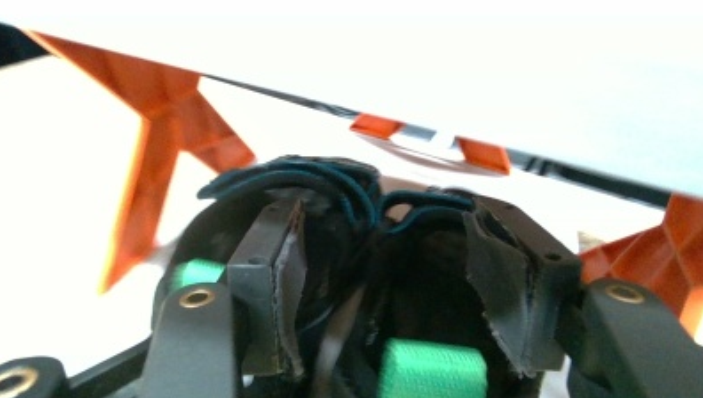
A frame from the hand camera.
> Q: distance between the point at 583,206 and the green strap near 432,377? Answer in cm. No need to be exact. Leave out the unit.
30
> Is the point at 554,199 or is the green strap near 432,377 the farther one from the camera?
point at 554,199
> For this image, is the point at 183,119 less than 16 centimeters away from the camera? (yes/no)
No
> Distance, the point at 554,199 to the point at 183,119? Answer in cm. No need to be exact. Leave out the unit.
28
